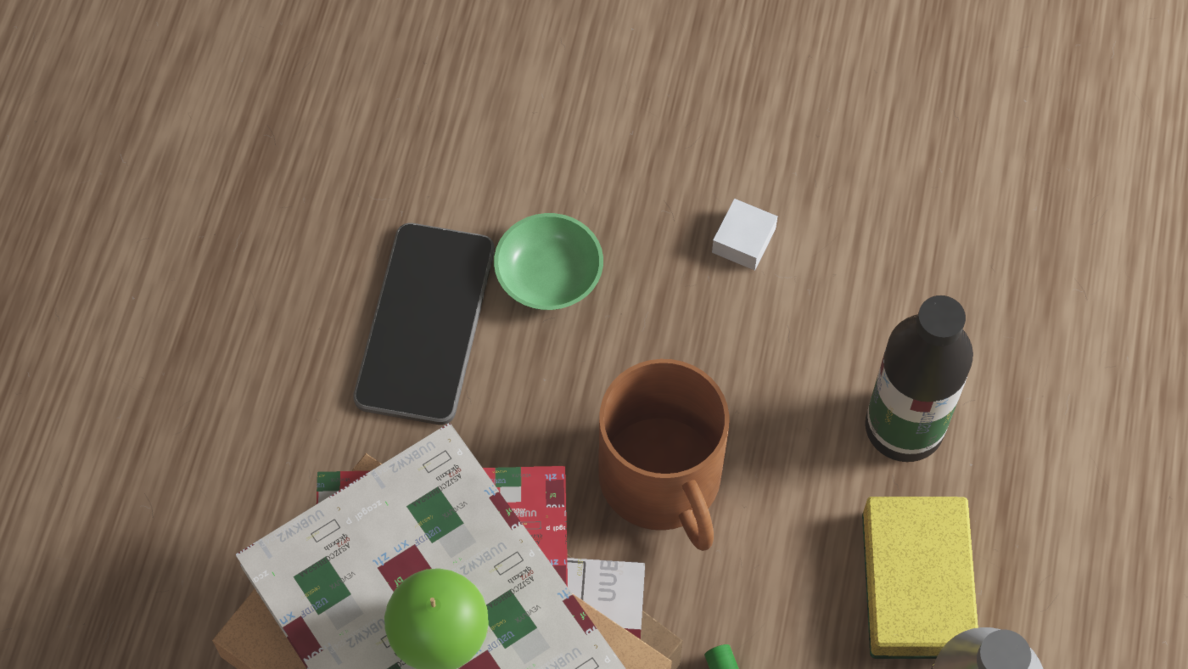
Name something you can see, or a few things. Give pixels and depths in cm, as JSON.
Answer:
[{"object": "phone", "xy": [424, 323], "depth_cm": 152.9}, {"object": "block", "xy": [744, 234], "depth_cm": 154.9}]

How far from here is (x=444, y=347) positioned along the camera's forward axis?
152.1 cm

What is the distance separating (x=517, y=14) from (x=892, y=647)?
1.911 ft

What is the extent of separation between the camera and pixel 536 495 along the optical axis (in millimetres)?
1346

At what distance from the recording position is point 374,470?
133.1 cm

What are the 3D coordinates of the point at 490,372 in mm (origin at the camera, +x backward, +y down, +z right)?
(-1521, 27, -74)

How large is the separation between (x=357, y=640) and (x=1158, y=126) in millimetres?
747

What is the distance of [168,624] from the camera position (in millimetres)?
1438

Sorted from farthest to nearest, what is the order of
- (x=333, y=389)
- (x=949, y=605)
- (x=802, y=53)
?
(x=802, y=53) → (x=333, y=389) → (x=949, y=605)

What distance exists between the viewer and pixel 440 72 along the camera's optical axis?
1.63 metres

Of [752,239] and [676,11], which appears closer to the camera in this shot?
[752,239]

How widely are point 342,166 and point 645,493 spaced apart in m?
0.37

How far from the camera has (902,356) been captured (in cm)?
138.0

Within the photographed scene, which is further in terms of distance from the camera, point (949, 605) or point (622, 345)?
point (622, 345)

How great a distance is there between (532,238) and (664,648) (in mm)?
344

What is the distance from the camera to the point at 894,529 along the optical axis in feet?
4.72

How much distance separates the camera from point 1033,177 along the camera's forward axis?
1594 mm

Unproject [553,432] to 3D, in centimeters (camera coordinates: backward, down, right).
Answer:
(-150.1, 7.0, -2.9)
